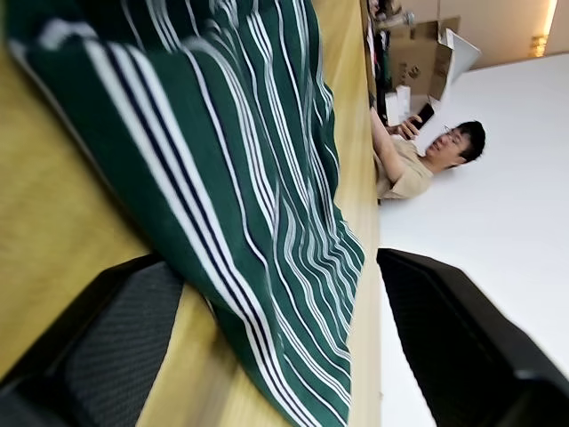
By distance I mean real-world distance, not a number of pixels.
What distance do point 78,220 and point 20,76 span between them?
0.041 metres

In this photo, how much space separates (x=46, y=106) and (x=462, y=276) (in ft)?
0.404

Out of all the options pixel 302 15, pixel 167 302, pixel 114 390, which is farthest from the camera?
pixel 302 15

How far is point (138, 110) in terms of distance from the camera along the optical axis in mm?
79

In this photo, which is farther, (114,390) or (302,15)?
(302,15)

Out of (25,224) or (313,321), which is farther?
(313,321)

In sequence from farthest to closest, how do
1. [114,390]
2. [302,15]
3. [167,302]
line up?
[302,15], [167,302], [114,390]

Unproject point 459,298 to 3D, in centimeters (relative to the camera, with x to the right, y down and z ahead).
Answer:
(3.9, 1.5, 6.1)

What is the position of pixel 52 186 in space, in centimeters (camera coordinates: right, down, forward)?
(-6.7, -1.3, 7.8)

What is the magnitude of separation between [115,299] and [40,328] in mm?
29

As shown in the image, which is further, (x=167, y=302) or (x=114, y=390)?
(x=167, y=302)

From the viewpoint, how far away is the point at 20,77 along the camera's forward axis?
0.071 m

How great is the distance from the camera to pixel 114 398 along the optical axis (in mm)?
61

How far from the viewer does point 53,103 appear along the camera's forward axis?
78 mm

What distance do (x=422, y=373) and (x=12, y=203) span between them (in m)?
0.115

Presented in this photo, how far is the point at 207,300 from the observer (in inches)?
4.45

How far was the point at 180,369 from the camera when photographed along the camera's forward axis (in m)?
0.104

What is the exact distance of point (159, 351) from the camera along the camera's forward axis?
0.079 m

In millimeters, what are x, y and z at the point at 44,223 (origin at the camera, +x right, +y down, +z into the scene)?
(-67, -2, 75)

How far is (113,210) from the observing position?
89 mm

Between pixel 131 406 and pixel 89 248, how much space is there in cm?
4.7

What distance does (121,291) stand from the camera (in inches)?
2.60

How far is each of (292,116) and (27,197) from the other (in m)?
0.158
